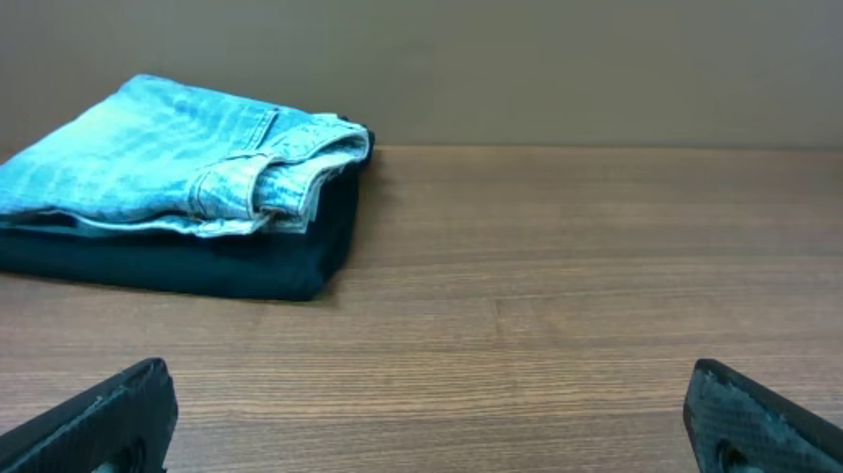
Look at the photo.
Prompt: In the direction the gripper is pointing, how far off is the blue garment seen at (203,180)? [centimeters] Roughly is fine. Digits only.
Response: 26

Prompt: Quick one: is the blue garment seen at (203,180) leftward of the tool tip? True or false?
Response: True

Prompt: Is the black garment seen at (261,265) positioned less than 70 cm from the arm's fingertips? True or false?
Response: True

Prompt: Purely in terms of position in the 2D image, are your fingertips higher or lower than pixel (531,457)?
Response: Higher

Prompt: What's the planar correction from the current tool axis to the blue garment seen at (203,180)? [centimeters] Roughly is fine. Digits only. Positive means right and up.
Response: -16, -8

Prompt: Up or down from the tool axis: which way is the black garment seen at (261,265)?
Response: down

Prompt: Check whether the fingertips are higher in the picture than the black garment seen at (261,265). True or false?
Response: False

